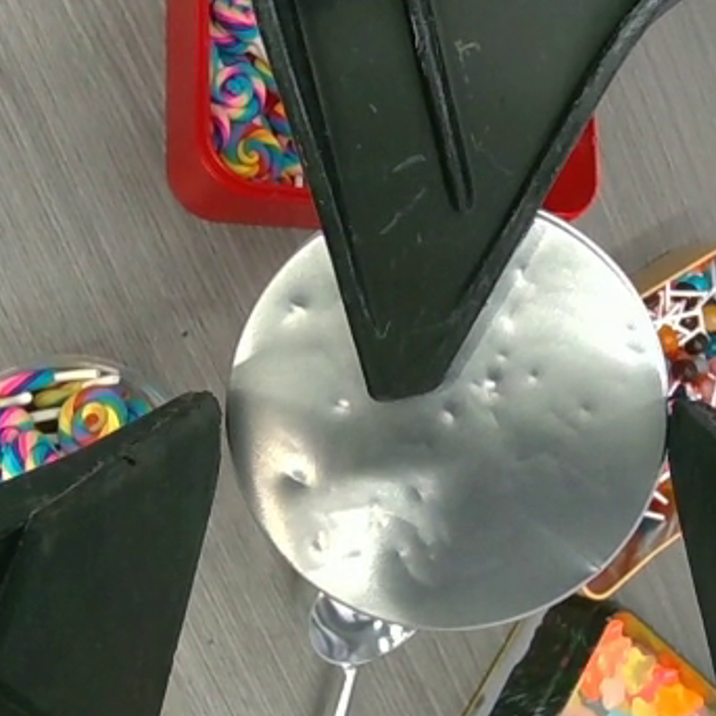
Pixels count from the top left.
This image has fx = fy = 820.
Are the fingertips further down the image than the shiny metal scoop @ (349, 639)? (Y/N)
N

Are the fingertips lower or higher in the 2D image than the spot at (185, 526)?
higher

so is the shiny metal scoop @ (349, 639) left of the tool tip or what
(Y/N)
Y

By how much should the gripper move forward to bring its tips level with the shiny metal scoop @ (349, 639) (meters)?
about 0.030 m

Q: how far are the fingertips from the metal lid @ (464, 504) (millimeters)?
about 16 mm

